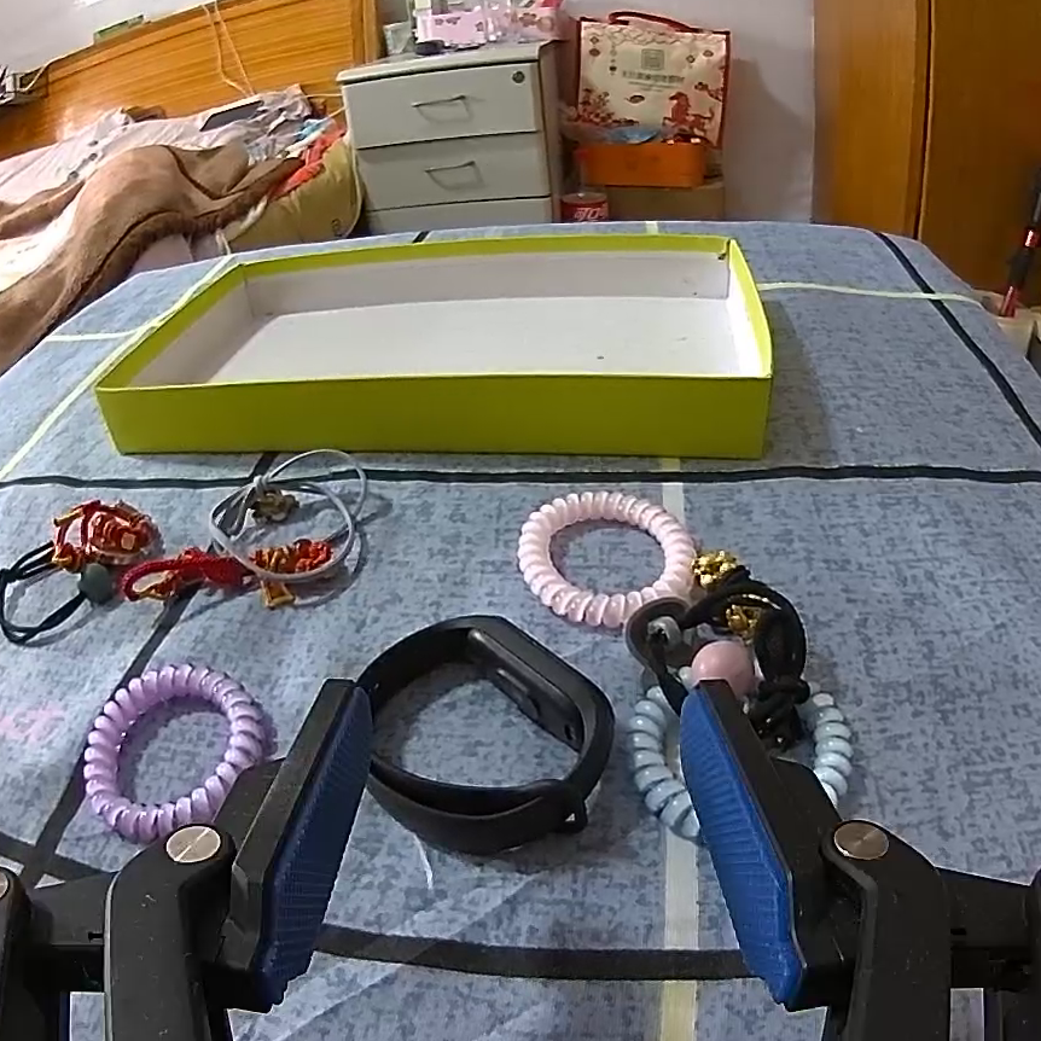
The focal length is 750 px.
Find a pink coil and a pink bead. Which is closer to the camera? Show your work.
Pink coil: pixel (569, 511), depth ≈ 22.9 cm
Pink bead: pixel (722, 658), depth ≈ 16.3 cm
Compare the depths: 16.3 < 22.9
Closer to the camera: pink bead
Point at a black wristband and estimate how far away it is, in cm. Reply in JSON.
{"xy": [481, 821], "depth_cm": 14.0}
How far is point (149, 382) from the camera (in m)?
0.318
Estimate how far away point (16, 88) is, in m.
1.589
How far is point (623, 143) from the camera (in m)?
1.485
